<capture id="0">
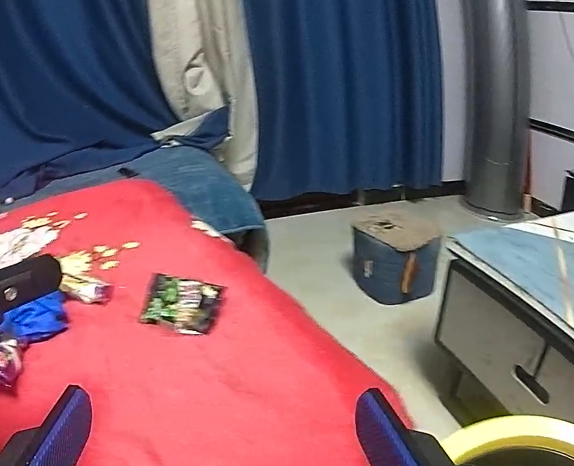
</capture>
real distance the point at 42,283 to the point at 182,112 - 164.1cm
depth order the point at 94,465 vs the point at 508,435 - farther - the point at 508,435
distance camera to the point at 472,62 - 202.7cm
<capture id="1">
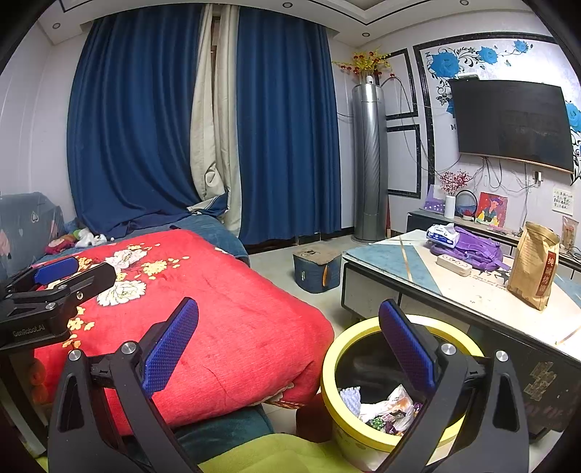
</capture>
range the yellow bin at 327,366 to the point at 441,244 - 87.5cm
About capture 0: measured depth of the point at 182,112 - 165.5cm
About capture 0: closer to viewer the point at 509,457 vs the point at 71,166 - the point at 509,457
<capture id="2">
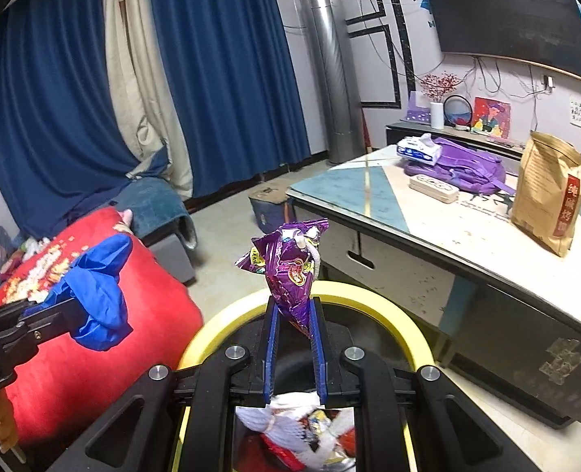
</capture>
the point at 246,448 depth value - 28.6cm
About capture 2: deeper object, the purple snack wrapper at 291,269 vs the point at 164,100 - the point at 164,100
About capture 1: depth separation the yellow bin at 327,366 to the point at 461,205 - 132.2cm
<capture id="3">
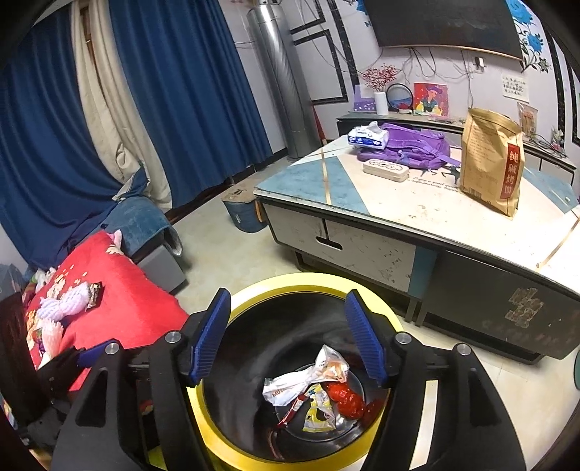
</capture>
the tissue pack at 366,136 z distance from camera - 76.0cm
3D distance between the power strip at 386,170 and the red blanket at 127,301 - 72.7cm
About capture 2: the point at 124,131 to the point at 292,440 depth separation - 104.2cm
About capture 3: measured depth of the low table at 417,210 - 48.5cm
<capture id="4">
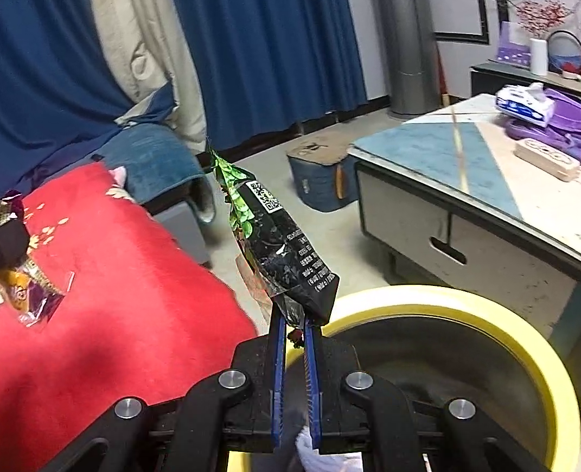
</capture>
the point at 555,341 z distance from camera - 45.1cm
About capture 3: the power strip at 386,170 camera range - 62.5cm
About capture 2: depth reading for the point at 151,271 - 32.8cm
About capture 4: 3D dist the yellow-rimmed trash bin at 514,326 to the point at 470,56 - 225.3cm
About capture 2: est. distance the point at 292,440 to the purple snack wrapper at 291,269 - 35.1cm
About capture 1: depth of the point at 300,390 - 27.5cm
